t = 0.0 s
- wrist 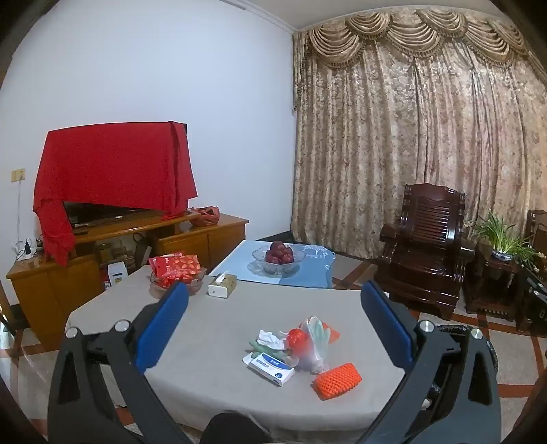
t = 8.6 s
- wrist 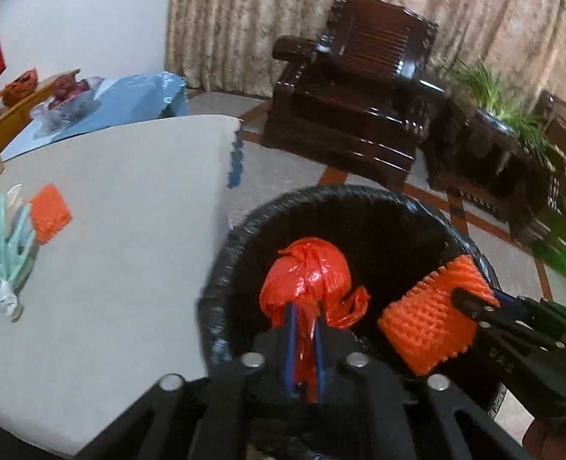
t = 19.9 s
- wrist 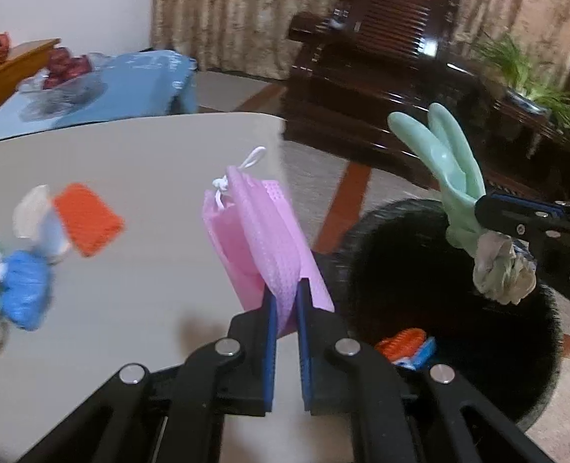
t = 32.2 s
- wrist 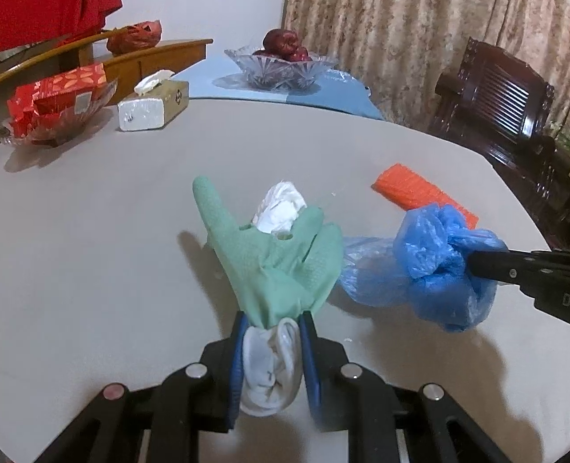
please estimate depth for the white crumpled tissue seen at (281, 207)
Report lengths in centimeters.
20 centimetres
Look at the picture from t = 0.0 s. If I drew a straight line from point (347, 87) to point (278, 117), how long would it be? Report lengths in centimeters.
105 centimetres
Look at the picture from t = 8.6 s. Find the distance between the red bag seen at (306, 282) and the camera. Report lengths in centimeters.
14 centimetres
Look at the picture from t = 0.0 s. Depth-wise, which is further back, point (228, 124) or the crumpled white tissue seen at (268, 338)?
Point (228, 124)
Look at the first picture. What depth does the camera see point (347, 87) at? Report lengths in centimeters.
223 centimetres
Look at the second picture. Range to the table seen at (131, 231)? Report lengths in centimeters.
29 centimetres
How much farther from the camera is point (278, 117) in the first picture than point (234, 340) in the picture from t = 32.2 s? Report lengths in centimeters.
248 centimetres
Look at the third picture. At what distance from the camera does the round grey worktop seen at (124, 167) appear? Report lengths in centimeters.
44 centimetres
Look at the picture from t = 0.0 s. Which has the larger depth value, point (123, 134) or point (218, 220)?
Point (218, 220)
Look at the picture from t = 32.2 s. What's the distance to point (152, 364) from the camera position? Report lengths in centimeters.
14 centimetres
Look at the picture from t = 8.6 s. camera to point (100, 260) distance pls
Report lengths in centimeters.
26 centimetres
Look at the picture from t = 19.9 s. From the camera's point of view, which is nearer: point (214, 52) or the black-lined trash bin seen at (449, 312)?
The black-lined trash bin seen at (449, 312)
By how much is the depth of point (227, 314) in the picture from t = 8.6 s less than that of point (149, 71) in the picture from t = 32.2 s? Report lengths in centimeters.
76 centimetres
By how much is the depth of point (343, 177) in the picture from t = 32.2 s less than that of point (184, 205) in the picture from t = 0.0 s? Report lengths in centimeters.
109 centimetres
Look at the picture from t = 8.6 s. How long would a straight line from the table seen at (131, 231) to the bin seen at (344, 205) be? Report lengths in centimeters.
27 centimetres
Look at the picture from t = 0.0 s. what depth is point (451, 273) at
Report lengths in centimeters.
117 centimetres
